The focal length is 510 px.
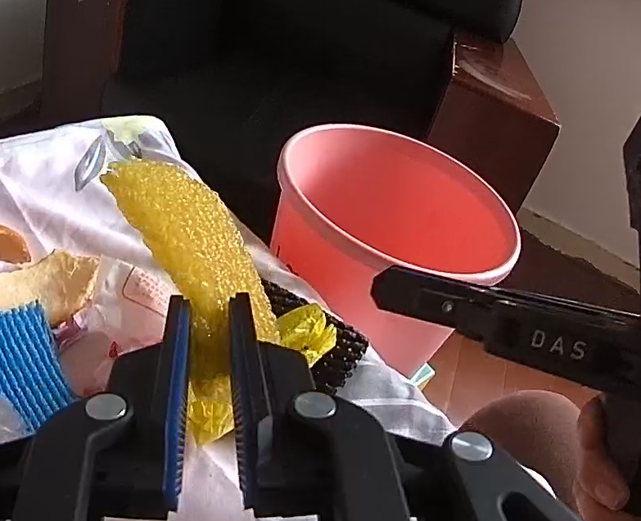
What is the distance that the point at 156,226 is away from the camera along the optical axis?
0.13 meters

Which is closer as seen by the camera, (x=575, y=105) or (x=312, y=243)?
(x=312, y=243)

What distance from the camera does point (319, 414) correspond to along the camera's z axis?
3.18 inches

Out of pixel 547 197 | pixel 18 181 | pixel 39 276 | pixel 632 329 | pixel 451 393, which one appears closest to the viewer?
pixel 632 329

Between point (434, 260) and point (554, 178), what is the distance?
1.09 meters

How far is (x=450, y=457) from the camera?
7.3 centimetres

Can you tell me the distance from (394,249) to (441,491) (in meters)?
0.50

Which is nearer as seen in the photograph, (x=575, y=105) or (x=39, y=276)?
(x=39, y=276)

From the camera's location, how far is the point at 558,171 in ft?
4.61

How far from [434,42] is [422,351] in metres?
0.85

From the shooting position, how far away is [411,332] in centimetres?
39.5

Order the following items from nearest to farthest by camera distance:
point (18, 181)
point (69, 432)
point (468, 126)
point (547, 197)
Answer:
point (69, 432) → point (18, 181) → point (468, 126) → point (547, 197)

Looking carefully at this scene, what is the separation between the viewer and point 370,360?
1.020 ft

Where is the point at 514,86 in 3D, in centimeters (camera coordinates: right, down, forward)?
(32.6, -26.4, 74.5)

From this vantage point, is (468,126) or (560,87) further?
(560,87)

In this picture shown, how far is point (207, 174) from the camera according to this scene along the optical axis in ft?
2.55

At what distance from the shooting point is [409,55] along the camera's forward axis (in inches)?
41.73

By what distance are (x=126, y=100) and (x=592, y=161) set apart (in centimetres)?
129.2

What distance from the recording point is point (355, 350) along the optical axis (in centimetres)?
29.1

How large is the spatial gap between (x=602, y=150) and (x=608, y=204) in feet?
0.59

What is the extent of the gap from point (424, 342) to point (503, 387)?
2.367ft

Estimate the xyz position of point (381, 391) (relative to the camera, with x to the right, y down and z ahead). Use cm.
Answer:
(3.8, 7.9, 29.7)

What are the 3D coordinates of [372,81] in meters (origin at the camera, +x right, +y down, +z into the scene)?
(0.129, -0.398, 1.096)
